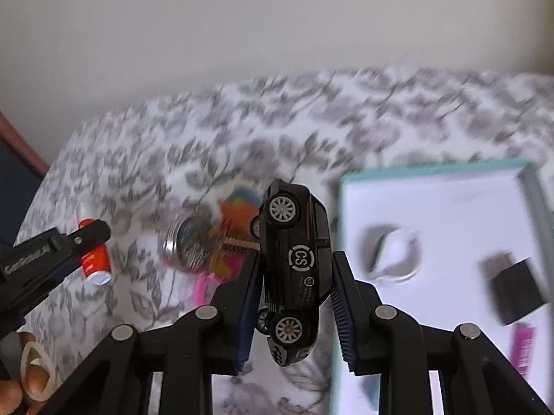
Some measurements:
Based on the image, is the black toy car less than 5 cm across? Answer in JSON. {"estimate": true}
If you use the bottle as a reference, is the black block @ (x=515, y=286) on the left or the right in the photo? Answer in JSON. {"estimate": "right"}
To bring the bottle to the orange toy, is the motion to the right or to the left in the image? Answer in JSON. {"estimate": "right"}
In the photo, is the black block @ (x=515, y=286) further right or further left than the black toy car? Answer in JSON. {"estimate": "right"}
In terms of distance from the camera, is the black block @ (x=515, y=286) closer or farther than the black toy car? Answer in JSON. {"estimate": "farther"}
